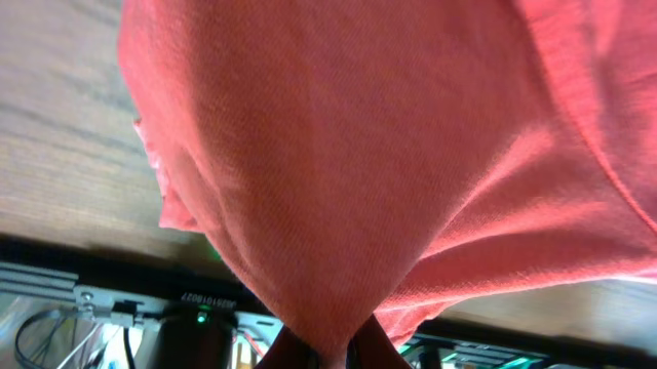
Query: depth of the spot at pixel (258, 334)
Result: 310 millimetres
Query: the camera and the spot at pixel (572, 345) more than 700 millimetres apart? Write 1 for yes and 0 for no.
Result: 0
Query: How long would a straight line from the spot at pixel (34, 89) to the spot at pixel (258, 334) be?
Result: 250 millimetres
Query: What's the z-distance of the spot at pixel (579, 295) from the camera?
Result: 332 millimetres
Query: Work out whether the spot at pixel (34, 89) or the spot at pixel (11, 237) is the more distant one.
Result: the spot at pixel (11, 237)
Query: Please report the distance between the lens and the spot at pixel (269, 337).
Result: 311 millimetres
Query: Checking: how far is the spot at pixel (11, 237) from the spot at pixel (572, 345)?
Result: 607 millimetres
